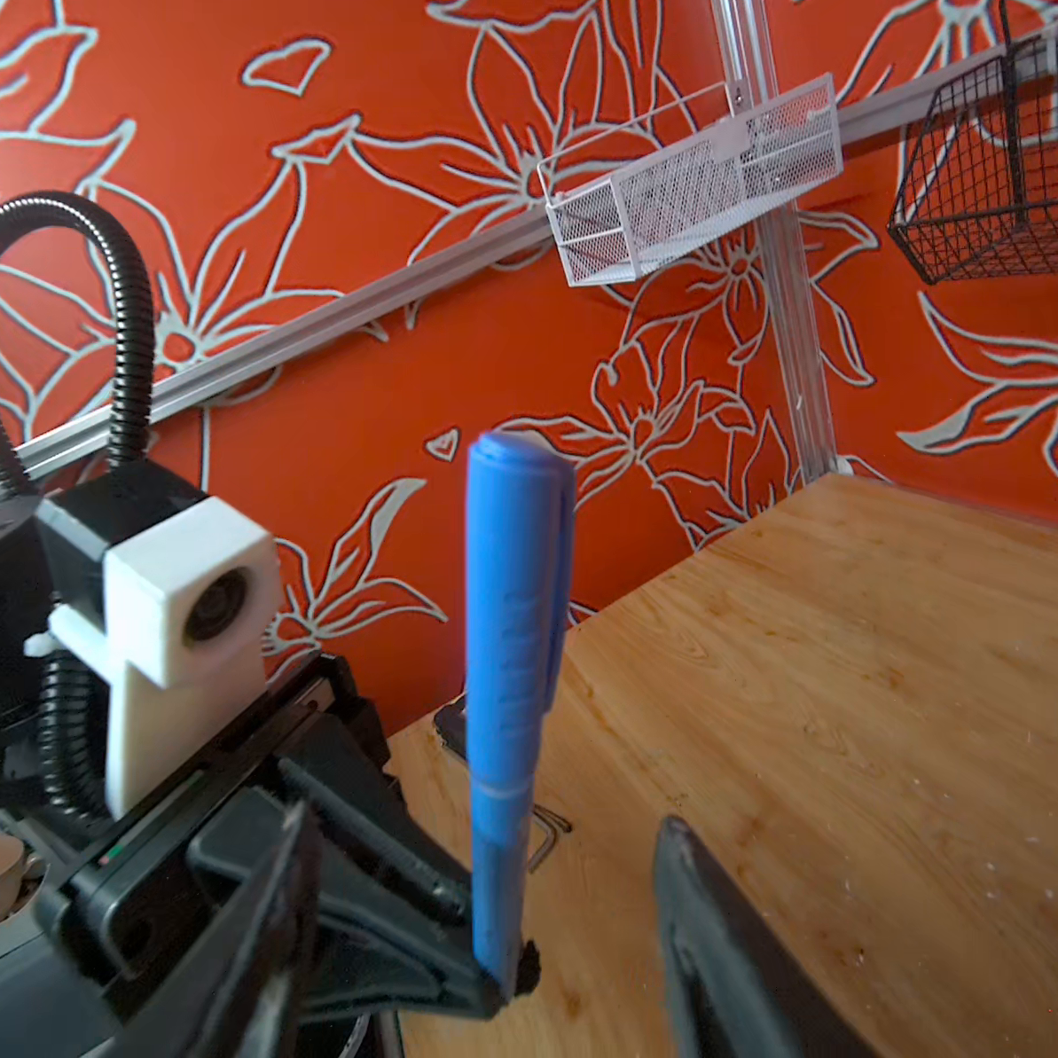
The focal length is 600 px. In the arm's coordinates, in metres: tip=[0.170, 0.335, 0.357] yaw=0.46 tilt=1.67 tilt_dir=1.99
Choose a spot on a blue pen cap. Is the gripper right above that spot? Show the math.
Blue pen cap: at (516, 620)
Spot straight below the gripper: below the image
Offset right in the image ≈ 0.019 m
Offset up in the image ≈ 0.004 m
Image right, in the arm's axes = (cos(yaw), sin(yaw)) = (cos(0.46), sin(0.46)) = (0.896, 0.444)
Image up, in the arm's axes = (-sin(yaw), cos(yaw)) = (-0.444, 0.896)
Move = offset right × image right + offset up × image up = 0.019 × (0.896, 0.444) + 0.004 × (-0.444, 0.896) = (0.015, 0.012) m
New position = tip + move = (0.170, 0.335) + (0.015, 0.012) = (0.185, 0.347) m
Distance to move = √(0.015² + 0.012²) = 0.019 m
Lined up (within 0.02 m)? 0.019 < 0.02, so yes
